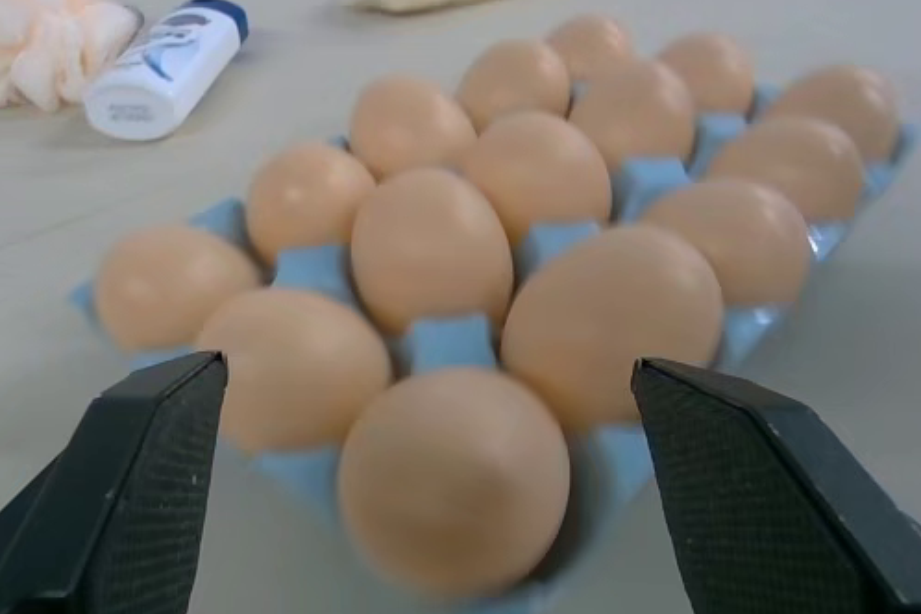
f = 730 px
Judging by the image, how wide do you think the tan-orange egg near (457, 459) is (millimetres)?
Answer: 39 mm
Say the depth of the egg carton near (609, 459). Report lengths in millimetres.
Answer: 129 mm
